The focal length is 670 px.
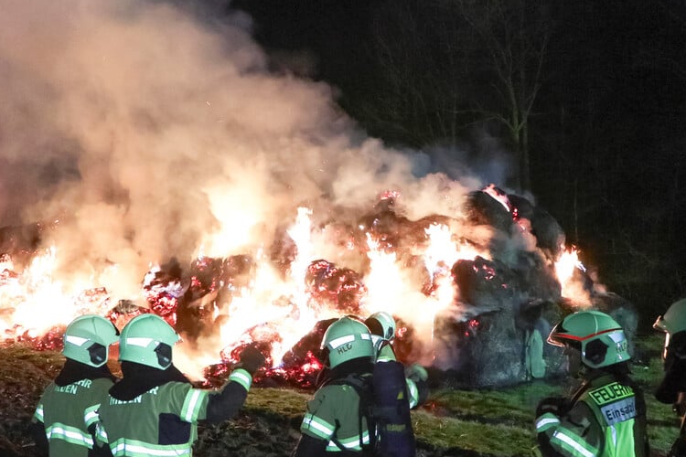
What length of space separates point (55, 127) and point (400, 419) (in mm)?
20597

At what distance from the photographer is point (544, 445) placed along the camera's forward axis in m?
3.32

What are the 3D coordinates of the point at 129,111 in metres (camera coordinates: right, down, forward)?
(-6.35, -3.49, 19.86)

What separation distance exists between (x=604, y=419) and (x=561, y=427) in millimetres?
219

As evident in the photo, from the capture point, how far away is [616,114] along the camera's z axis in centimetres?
2906

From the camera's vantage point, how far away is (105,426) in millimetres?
3720

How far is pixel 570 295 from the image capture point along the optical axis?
17.8 m

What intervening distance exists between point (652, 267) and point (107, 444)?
21797mm

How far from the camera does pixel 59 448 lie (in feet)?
13.4

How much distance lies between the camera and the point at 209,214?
60.0 ft

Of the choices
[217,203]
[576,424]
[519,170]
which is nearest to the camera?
[576,424]

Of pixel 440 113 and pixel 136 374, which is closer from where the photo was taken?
pixel 136 374

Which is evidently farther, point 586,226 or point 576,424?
point 586,226

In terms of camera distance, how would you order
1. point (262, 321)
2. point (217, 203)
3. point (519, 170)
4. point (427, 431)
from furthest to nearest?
point (519, 170) → point (217, 203) → point (262, 321) → point (427, 431)

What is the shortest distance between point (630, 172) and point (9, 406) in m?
25.4

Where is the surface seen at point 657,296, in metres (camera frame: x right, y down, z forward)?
(9.83, 2.14, 21.53)

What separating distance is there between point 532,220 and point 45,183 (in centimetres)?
1571

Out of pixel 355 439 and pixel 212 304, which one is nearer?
pixel 355 439

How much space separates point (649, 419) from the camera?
34.5 feet

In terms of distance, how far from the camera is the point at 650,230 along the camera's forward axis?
25818 mm

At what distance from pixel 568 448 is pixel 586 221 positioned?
1047 inches

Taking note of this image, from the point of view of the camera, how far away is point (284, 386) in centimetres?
1288

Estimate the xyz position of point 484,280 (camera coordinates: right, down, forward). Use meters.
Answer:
(2.99, 1.10, 14.40)
